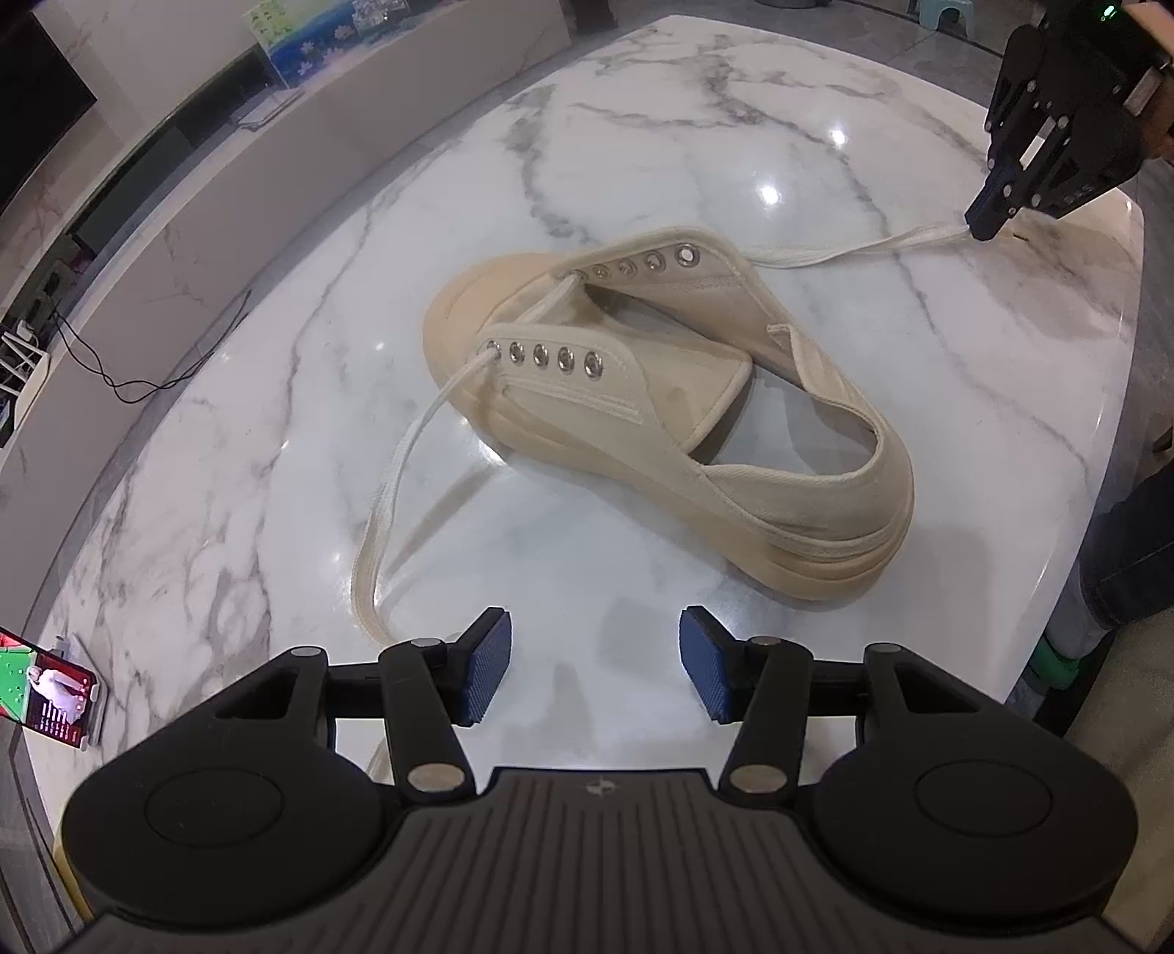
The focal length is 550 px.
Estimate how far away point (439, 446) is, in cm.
29.0
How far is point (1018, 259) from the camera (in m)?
0.259
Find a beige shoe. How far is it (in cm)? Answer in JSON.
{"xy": [577, 389], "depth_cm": 18.9}
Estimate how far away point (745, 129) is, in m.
0.352
